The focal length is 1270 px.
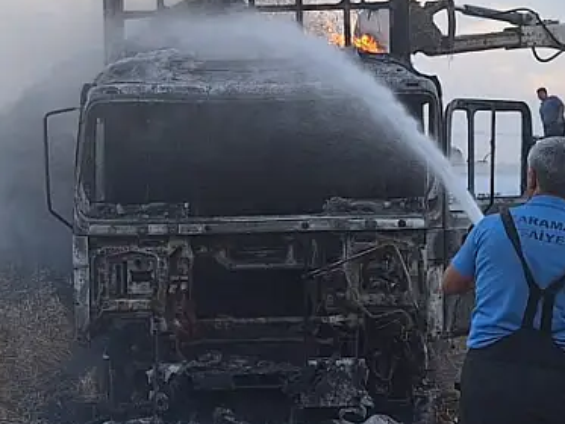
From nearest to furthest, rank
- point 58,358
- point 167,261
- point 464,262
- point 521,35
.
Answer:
point 464,262, point 167,261, point 58,358, point 521,35

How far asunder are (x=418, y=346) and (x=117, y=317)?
213 centimetres

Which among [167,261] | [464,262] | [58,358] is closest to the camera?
[464,262]

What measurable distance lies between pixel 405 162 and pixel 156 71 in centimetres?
200

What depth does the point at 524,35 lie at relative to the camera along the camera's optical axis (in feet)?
47.3

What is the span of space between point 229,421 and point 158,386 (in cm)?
55

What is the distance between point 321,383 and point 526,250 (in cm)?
428

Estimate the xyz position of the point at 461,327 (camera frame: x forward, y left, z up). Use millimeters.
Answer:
(10442, -1473, -955)

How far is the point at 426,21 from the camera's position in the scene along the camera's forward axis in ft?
41.9

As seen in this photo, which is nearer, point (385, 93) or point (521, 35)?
point (385, 93)

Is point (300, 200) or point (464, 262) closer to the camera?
point (464, 262)

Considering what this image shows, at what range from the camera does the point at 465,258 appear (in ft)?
15.6

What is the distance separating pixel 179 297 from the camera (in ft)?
28.8

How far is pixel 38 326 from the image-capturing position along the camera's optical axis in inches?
438

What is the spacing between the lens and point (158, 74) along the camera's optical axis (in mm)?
9511

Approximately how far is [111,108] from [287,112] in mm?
1281

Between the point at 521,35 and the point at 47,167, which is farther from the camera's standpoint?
the point at 521,35

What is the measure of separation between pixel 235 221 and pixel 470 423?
4.34 meters

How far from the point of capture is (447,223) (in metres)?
9.26

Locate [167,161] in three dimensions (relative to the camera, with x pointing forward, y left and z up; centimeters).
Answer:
(967, 88, 39)

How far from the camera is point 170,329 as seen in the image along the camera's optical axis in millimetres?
8740

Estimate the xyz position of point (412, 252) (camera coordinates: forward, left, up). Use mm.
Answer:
(8819, -907, -279)

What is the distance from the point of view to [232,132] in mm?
9471
